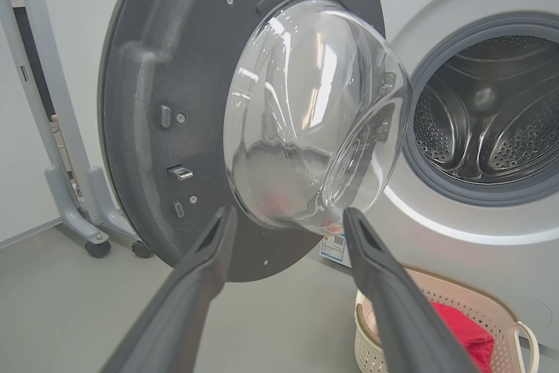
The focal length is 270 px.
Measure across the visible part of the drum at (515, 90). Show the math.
Actual span: about 31.6 cm
Opposite edges: (503, 206), (524, 11)
Span in pixels = sqrt((524 - 503)^2 + (206 - 11)^2) = 196 px
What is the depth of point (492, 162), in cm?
75.3
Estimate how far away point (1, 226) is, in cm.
67.0
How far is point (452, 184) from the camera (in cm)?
52.3
